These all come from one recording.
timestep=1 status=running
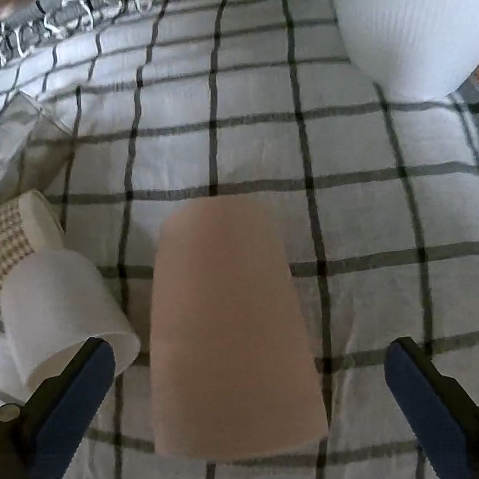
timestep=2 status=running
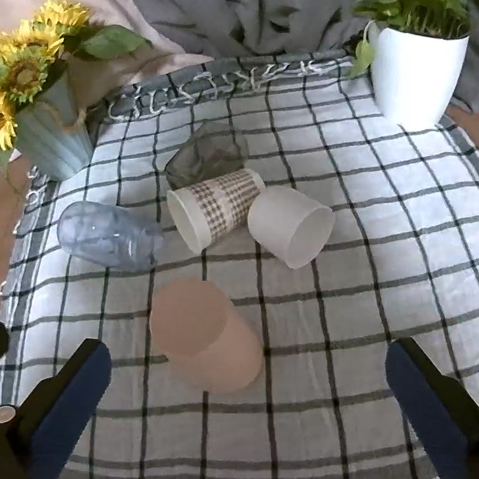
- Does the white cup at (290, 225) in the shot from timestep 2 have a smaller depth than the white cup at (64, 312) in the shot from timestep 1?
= no
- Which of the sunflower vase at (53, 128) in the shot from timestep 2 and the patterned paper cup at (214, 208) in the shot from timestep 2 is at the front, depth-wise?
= patterned paper cup
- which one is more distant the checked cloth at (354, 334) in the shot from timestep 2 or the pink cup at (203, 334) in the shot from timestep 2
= checked cloth
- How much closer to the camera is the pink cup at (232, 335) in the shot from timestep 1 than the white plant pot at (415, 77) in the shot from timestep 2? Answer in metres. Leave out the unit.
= 0.243
